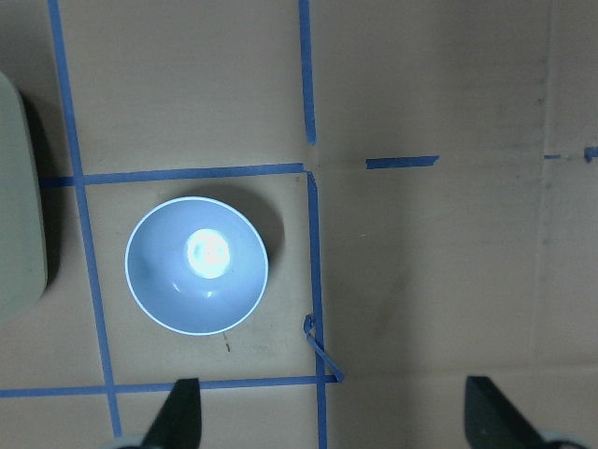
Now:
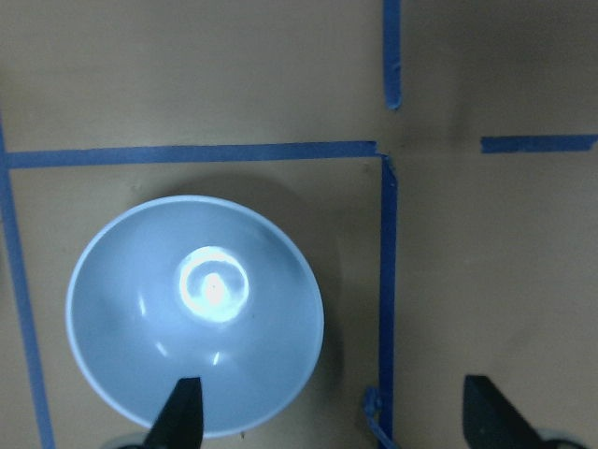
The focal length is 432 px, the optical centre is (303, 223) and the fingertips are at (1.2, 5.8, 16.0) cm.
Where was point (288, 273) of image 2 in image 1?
[250, 244]
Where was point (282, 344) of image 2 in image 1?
[248, 285]
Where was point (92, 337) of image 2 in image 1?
[138, 280]
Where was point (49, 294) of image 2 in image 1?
[108, 260]
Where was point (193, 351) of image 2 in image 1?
[196, 290]
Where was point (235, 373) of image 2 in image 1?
[220, 302]
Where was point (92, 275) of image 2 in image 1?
[138, 244]
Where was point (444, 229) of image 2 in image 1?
[347, 215]
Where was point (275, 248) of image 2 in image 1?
[242, 229]
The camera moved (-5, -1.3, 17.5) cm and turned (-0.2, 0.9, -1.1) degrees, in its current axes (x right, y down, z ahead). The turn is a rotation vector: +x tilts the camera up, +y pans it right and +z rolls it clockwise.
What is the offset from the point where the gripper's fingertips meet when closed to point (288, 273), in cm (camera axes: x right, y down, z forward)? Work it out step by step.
Match in image 1: (250, 244)
Lens distortion: small
With the camera's turn undone = (250, 244) rotated by (0.2, -0.9, 1.1) degrees = (243, 241)
Disparity in x = 243 − 288 = -45 px
Pixels from centre = 243 − 303 = -60 px
Depth = (focal length × move right − pixels from centre × move ahead) ÷ disparity = (432 × (-5) − (-60) × 17.5) ÷ (-45) = (-2160 − (-1050)) ÷ (-45) = -1110 ÷ (-45) = 24.7 cm
Right of the camera = (x − centre x) × depth ÷ focal length = (288 − 303) × 24.7 ÷ 432 = -0.9 cm
Down from the camera = (y − centre y) × depth ÷ focal length = (273 − 223) × 24.7 ÷ 432 = 2.9 cm
Offset = (right, down, depth) − fingertips = (-0.9, 2.9, 24.7) − (1.2, 5.8, 16.0) = (-2.1, -2.9, 8.7) cm
Would closing now pinch that exact spot? no
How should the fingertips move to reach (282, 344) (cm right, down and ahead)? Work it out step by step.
Match in image 1: (248, 285)
Lens distortion: small
With the camera's turn undone = (248, 285) rotated by (0.2, -0.9, 1.1) degrees = (240, 282)
Disparity in y = 282 − 344 = -62 px
Pixels from centre = 282 − 223 = 59 px
Depth = (focal length × move down − pixels from centre × move ahead) ÷ disparity = (432 × (-1.3) − 59 × 17.5) ÷ (-62) = (-561.6 − 1032.5) ÷ (-62) = -1594.1 ÷ (-62) = 25.7 cm
Right of the camera = (x − centre x) × depth ÷ focal length = (282 − 303) × 25.7 ÷ 432 = -1.2 cm
Down from the camera = (y − centre y) × depth ÷ focal length = (344 − 223) × 25.7 ÷ 432 = 7.2 cm
Offset = (right, down, depth) − fingertips = (-1.2, 7.2, 25.7) − (1.2, 5.8, 16.0) = (-2.4, 1.4, 9.7) cm
Would closing now pinch that exact spot? no
